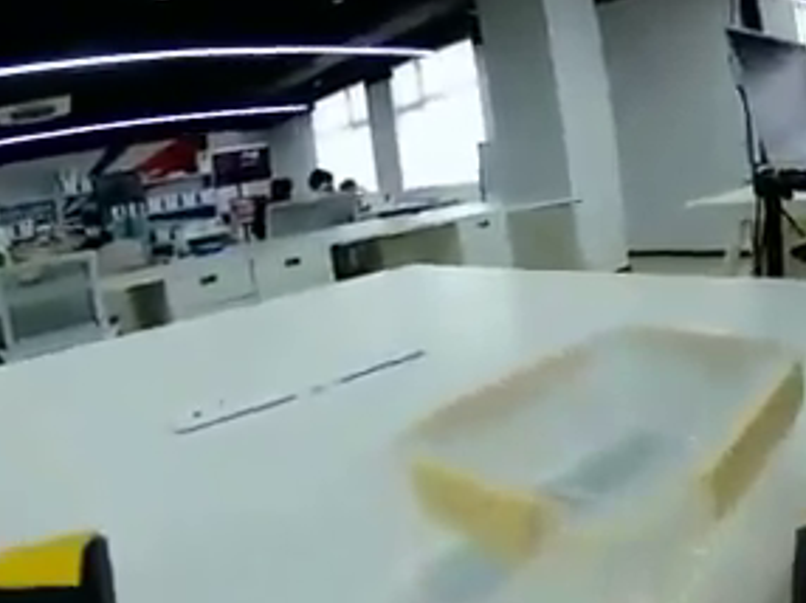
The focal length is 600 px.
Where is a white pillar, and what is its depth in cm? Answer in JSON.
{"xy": [550, 116], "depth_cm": 437.8}
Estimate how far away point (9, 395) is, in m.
0.65
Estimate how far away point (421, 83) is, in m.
5.91
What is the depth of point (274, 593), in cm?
25.7
